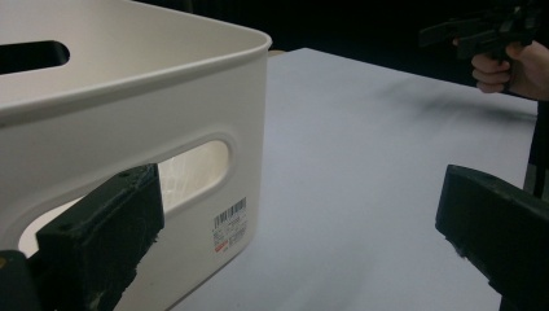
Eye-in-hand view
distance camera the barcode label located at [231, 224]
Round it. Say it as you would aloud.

Seventeen centimetres

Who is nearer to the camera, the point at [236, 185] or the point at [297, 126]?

The point at [236, 185]

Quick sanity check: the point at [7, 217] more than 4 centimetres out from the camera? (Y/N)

Y

